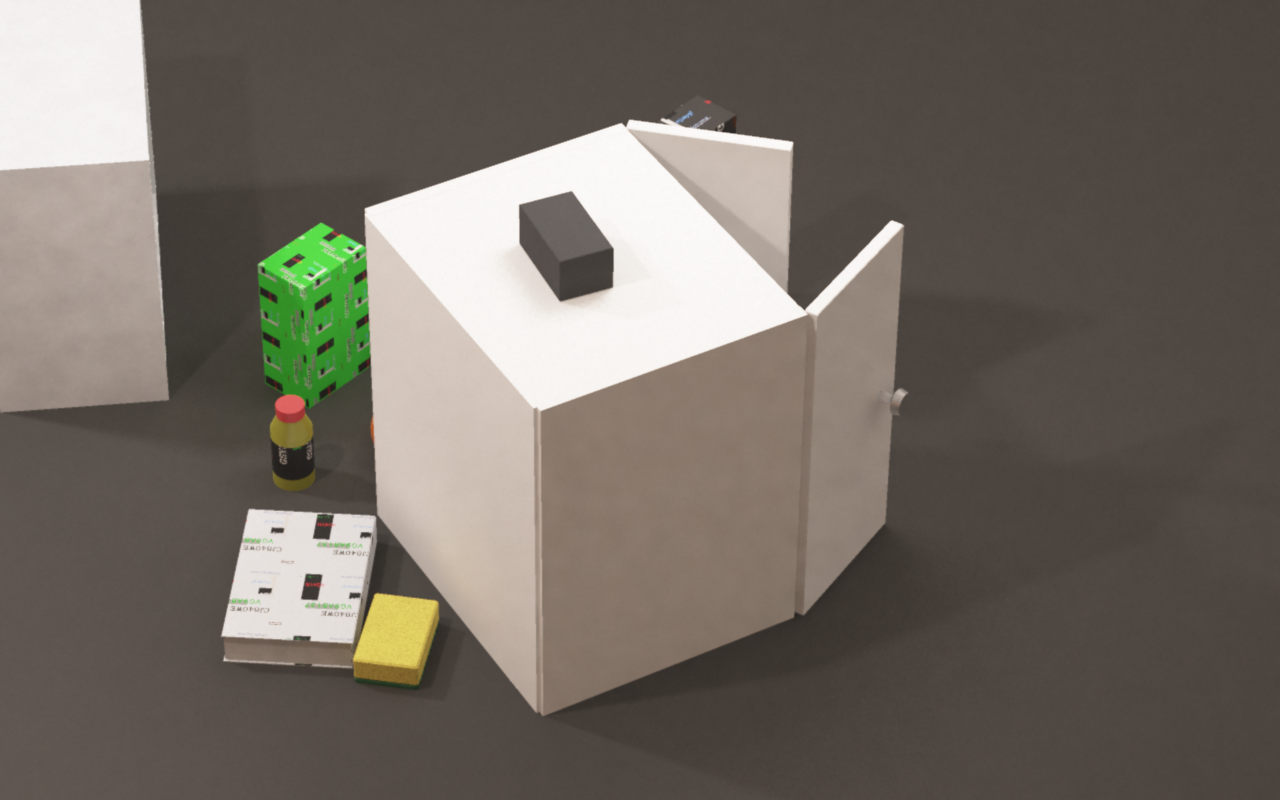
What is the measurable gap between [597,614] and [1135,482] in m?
0.662

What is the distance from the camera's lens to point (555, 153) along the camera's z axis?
4115 mm

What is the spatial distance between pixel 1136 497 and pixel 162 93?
130.0cm

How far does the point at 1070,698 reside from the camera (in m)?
4.082

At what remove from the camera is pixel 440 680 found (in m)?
4.094

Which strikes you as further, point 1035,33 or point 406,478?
point 1035,33

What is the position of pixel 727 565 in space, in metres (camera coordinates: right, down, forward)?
(0.087, 0.164, 4.070)

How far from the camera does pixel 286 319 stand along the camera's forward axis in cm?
436.0

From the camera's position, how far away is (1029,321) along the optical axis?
14.908 feet

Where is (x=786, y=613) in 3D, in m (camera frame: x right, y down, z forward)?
(0.148, 0.216, 4.160)

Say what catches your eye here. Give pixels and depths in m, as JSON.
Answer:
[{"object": "bottle", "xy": [292, 445], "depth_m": 4.273}, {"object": "book", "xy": [300, 589], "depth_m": 4.144}]

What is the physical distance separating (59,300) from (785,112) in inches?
38.10

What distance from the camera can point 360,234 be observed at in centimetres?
465.5

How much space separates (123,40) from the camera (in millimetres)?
4387

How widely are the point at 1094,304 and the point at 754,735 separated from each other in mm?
790

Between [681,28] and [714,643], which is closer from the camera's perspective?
[714,643]

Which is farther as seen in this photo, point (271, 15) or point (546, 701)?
point (271, 15)

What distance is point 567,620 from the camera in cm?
399.4
